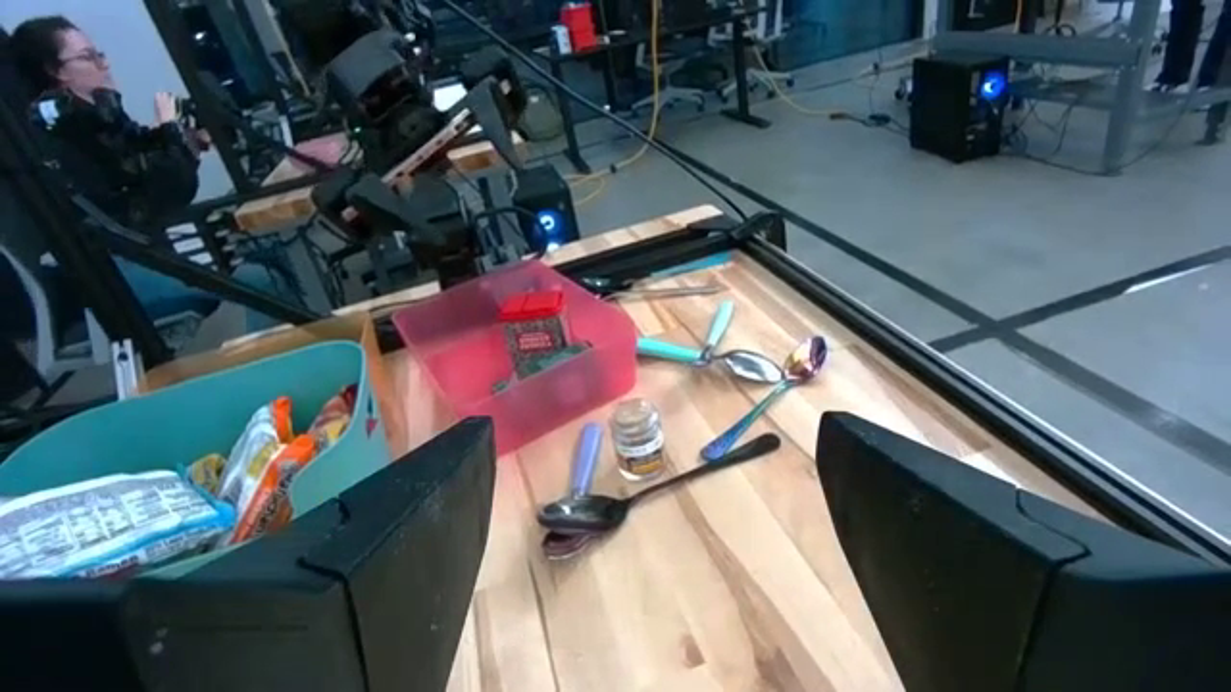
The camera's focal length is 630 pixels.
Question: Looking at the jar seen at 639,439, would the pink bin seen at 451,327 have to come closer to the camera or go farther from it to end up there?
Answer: Closer.

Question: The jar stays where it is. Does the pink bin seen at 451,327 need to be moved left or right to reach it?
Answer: Right.

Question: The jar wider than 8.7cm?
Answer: No.

